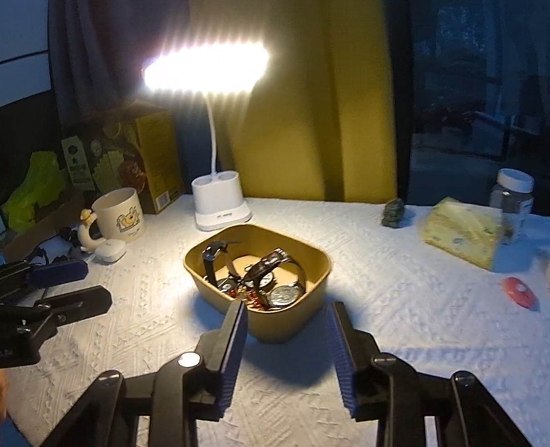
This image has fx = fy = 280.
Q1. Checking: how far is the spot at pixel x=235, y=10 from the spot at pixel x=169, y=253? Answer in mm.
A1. 440 millimetres

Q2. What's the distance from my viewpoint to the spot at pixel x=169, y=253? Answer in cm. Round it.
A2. 43 centimetres

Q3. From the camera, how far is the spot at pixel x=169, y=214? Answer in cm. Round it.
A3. 55 centimetres

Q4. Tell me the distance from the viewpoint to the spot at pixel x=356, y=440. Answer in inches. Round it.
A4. 6 inches

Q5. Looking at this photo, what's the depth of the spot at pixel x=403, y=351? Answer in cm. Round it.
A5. 22 centimetres

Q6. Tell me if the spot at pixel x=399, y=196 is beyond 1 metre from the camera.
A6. no

